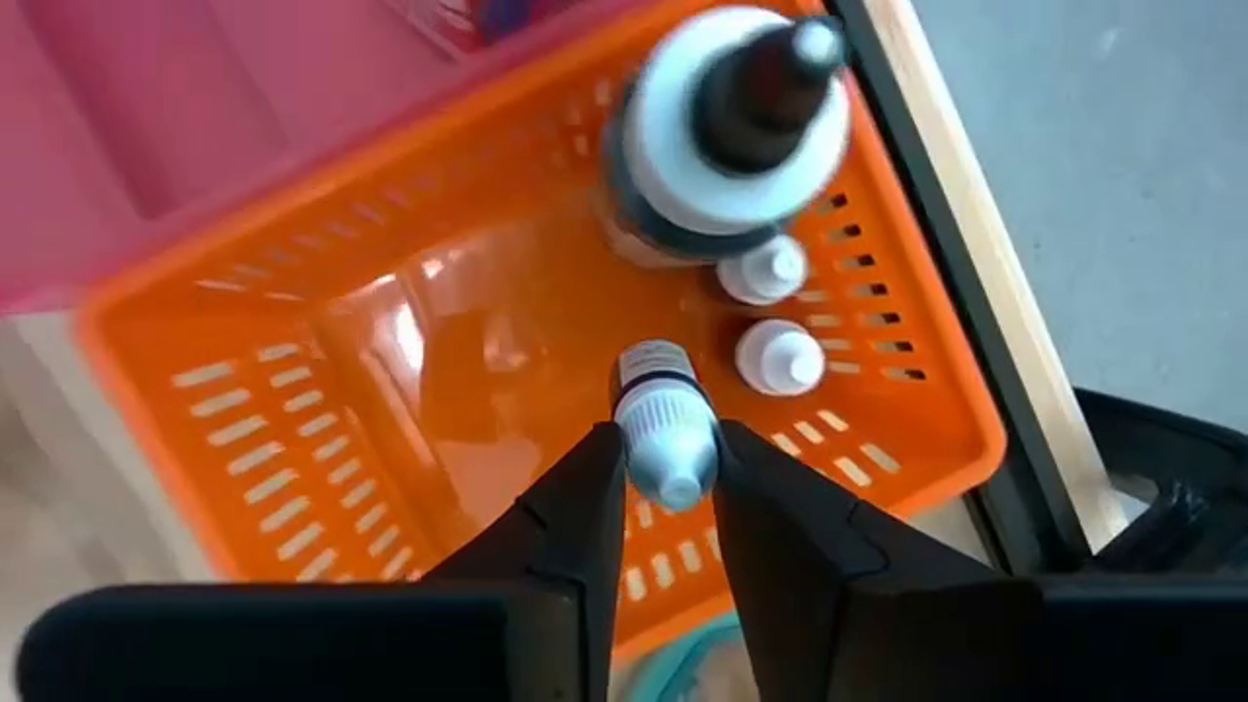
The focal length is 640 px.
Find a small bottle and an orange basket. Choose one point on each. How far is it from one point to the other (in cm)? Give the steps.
Small bottle: pixel (663, 414), depth: about 10.1 cm
Orange basket: pixel (371, 390), depth: about 17.6 cm
Difference in the image plane: about 7.6 cm
Depth difference = 17.6 - 10.1 = 7.5 cm
Straight-line distance = sqrt(difference in the image plane^2 + depth difference^2) = sqrt(7.6^2 + 7.5^2) = 10.7 cm
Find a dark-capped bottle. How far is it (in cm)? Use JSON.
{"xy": [732, 108], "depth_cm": 7.2}
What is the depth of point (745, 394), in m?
0.179
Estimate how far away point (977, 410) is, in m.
0.130
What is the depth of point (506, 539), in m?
0.066
